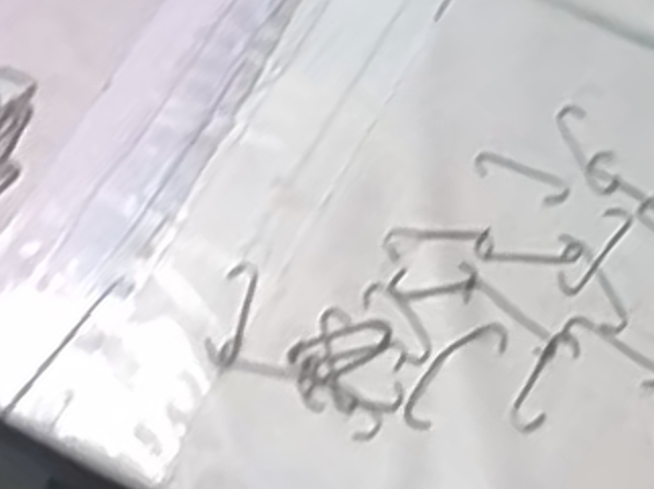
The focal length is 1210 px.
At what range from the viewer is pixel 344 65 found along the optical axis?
511 millimetres

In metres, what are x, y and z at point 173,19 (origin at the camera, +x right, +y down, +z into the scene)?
(-0.066, -0.097, 0.527)

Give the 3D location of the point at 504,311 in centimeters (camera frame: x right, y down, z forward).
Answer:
(7.0, 2.6, 46.9)

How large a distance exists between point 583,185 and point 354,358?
0.387ft

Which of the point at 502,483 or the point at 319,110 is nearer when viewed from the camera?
the point at 502,483

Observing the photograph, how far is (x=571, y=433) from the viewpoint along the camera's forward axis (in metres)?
0.451

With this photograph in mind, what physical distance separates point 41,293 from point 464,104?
187 mm

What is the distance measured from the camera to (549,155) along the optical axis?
0.493 m

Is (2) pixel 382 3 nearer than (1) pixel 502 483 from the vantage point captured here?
No

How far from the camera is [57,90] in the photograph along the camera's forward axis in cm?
52.2

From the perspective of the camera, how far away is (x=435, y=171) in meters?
0.493

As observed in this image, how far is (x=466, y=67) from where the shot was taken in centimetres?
50.8

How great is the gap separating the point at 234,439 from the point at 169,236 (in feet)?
0.289

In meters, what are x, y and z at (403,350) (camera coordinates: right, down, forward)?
(0.030, 0.041, 0.468)

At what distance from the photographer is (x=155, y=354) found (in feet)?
1.553

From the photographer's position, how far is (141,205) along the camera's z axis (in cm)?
49.9

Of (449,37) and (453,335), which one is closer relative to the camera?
(453,335)

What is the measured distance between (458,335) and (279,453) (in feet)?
0.267

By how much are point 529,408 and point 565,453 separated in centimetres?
2.1

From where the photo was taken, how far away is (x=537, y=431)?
452 mm
